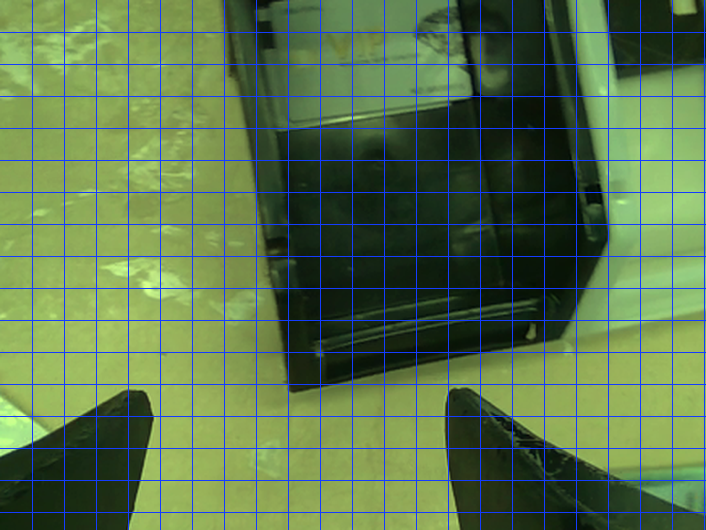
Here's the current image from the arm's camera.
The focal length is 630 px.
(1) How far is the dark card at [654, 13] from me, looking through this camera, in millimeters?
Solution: 307 millimetres
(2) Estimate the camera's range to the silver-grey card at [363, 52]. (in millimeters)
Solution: 286 millimetres
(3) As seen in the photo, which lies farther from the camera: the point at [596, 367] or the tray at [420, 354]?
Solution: the point at [596, 367]
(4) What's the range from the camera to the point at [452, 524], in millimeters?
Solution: 292 millimetres
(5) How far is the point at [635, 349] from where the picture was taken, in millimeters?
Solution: 310 millimetres
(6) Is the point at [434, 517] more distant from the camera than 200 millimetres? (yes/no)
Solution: yes
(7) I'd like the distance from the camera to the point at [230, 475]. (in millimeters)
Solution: 277 millimetres
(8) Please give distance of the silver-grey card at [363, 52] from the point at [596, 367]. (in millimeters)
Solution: 184 millimetres
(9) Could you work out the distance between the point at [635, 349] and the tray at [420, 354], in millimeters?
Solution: 123 millimetres
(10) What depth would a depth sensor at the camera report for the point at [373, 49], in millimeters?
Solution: 287 millimetres
